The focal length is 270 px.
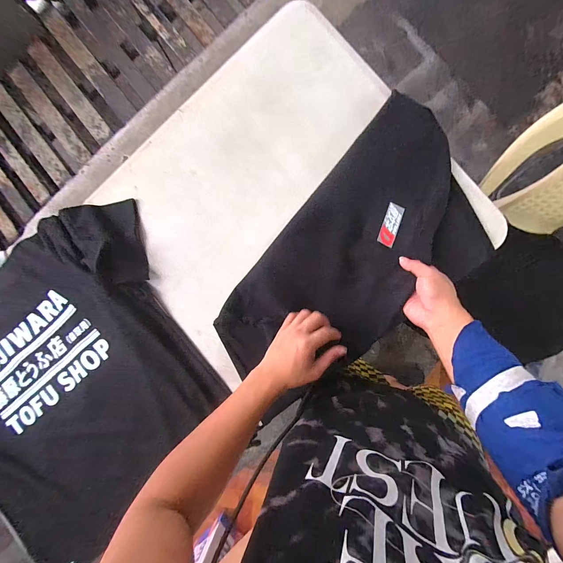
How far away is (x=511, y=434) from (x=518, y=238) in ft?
2.586

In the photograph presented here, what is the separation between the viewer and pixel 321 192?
0.491 m

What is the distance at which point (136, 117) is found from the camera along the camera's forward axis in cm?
137.4

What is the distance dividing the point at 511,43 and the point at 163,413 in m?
2.058

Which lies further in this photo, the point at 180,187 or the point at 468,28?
the point at 468,28

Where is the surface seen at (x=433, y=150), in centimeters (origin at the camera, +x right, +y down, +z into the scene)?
(26.5, -22.8, 47.0)

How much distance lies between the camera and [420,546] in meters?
0.203

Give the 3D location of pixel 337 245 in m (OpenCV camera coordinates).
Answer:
(0.105, -0.067, 0.501)

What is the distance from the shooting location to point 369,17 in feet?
4.136

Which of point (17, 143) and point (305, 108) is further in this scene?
point (17, 143)

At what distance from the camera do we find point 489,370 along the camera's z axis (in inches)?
12.40

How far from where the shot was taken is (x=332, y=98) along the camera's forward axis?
0.518 m

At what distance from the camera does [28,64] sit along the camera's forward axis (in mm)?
1439

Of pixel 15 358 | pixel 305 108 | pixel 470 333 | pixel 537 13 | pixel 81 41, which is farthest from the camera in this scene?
pixel 81 41

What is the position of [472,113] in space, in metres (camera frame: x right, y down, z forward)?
(0.870, -0.767, 1.234)

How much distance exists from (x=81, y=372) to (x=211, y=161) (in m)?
0.536

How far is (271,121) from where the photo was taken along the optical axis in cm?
54.4

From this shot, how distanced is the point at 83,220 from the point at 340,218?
524 mm

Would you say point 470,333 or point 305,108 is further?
point 305,108

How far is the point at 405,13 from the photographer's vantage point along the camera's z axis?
1.239 metres

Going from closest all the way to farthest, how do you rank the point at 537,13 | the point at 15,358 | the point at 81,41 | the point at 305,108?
the point at 305,108
the point at 15,358
the point at 537,13
the point at 81,41

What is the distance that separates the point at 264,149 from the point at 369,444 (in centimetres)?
52.8

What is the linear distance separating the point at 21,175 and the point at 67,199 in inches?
15.43
